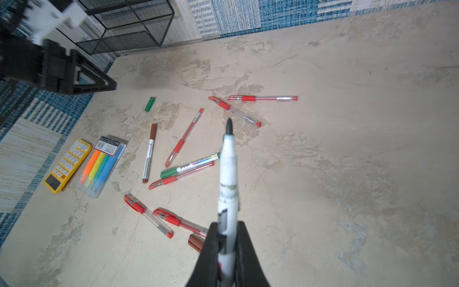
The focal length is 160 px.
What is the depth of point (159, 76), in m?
0.52
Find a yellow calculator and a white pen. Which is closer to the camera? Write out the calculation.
Yellow calculator: at (62, 171), depth ≈ 45.4 cm
White pen: at (228, 200), depth ≈ 8.1 cm
Depths: 8.1 < 45.4
Closer to the camera: white pen
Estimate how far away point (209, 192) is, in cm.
31.0
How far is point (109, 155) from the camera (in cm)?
41.8
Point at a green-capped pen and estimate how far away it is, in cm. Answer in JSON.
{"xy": [169, 171], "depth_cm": 34.6}
